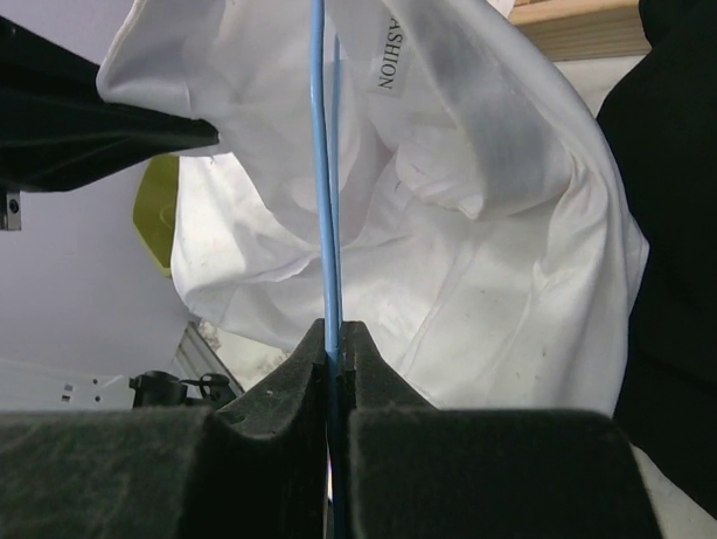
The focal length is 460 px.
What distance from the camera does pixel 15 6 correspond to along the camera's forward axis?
0.60m

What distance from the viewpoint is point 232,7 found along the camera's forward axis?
175 mm

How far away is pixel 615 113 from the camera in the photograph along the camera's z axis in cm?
28.5

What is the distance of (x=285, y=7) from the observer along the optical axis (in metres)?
0.18

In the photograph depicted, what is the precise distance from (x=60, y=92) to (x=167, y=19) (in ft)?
0.15

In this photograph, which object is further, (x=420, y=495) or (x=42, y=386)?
(x=42, y=386)

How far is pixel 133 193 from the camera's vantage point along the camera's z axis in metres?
0.73

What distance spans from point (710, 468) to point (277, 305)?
29.5cm

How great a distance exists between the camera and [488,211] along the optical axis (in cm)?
20.2

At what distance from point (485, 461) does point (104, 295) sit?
0.83m

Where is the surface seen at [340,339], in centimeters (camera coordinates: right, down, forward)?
(-0.5, 1.8, 12.1)

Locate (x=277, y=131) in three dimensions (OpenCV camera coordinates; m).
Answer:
(-0.037, -0.063, 0.210)

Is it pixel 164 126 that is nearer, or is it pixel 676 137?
pixel 164 126

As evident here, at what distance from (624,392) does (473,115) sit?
0.19 metres

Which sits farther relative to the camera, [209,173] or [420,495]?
[209,173]

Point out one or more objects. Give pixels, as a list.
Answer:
- shirt (451, 257)
- hanger wire (325, 163)

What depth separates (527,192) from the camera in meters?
0.19

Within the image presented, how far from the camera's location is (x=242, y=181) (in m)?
0.36
